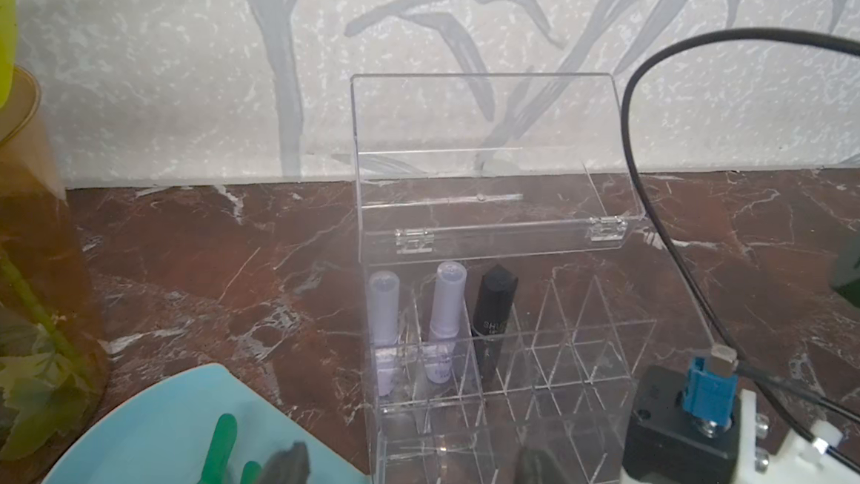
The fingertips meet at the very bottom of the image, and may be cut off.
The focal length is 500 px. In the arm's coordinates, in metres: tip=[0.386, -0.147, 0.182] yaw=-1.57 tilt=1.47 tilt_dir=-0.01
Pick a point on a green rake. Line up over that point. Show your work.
Green rake: at (214, 465)
Where the gripper would land: below the image
Gap right in the image ≈ -0.087 m
Gap up in the image ≈ 0.093 m
Image right, in the arm's axes = (cos(yaw), sin(yaw)) = (cos(-1.57), sin(-1.57)) = (0.001, -1.000)
Image up, in the arm's axes = (-sin(yaw), cos(yaw)) = (1.000, 0.001)
Move = gap right × image right + gap up × image up = -0.087 × (0.001, -1.000) + 0.093 × (1.000, 0.001) = (0.093, 0.087) m
New position = tip + move = (0.386, -0.147) + (0.093, 0.087) = (0.479, -0.060) m
Length of the move = √(0.093² + 0.087²) = 0.127 m
Already lined up (within 0.02 m)? 0.127 ≥ 0.02, so no
